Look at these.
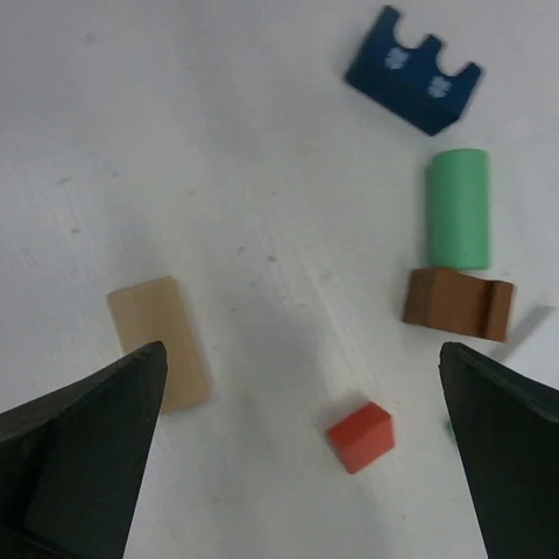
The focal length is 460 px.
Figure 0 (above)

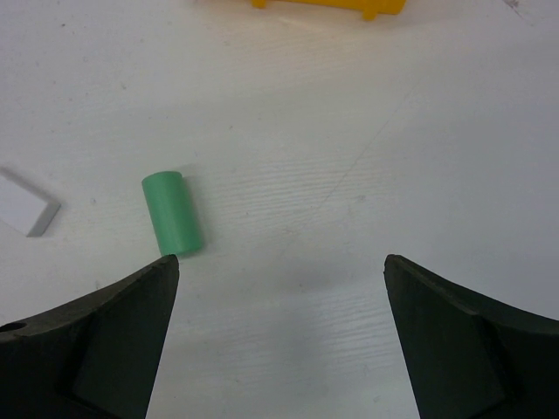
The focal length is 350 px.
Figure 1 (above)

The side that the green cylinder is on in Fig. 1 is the left.
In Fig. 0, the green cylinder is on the right.
